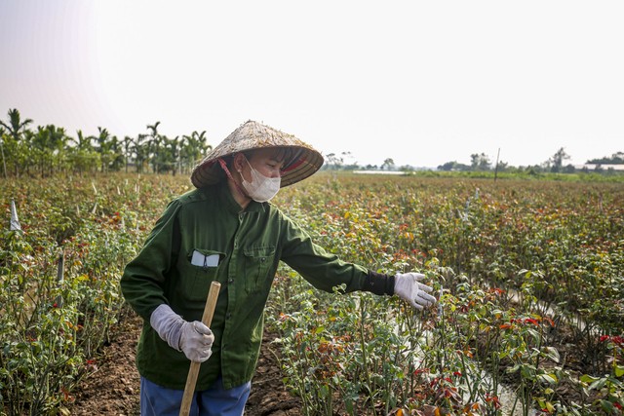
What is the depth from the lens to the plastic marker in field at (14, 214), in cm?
361.2
